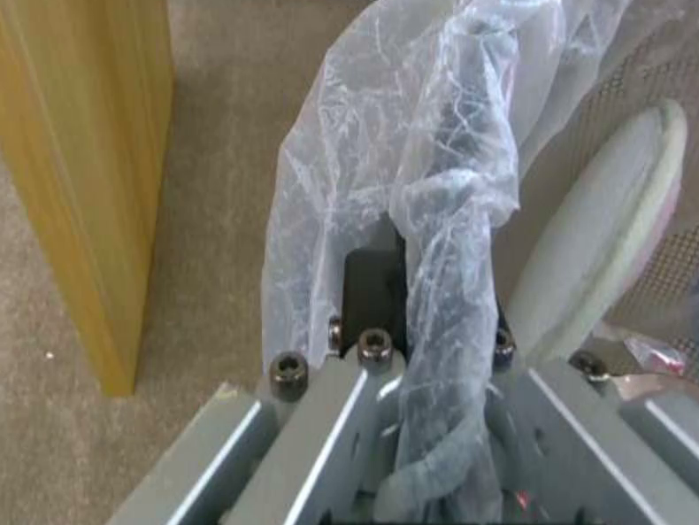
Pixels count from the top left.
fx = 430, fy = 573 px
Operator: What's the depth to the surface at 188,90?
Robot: 71.9 centimetres
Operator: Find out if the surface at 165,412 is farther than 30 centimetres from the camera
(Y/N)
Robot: Y
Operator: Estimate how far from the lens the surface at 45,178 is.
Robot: 28.1 centimetres
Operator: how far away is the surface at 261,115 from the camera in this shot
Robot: 70.6 centimetres
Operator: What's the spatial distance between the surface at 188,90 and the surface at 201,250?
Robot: 26.5 centimetres
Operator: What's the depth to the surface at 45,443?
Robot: 43.2 centimetres
